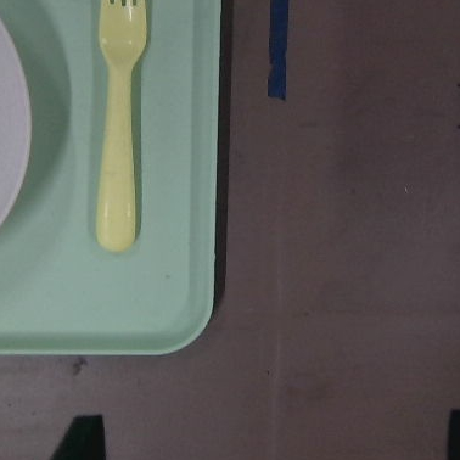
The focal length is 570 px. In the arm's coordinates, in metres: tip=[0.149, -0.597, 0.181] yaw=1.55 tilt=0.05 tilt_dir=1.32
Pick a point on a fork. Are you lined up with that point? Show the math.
Fork: pixel (122, 10)
Where the gripper would land: (236, 282)
Gap right in the picture ≈ -0.059 m
Gap up in the picture ≈ 0.155 m
Picture right, in the arm's axes = (cos(yaw), sin(yaw)) = (cos(1.55), sin(1.55)) = (0.021, 1.000)
Picture up, in the arm's axes = (-sin(yaw), cos(yaw)) = (-1.000, 0.021)
Move = gap right × picture right + gap up × picture up = -0.059 × (0.021, 1.000) + 0.155 × (-1.000, 0.021) = (-0.156, -0.056) m
New position = tip + move = (0.149, -0.597) + (-0.156, -0.056) = (-0.007, -0.653) m
Distance to move = √((-0.156)² + (-0.056)²) = 0.166 m
Lined up (within 0.02 m)? 0.166 ≥ 0.02, so no
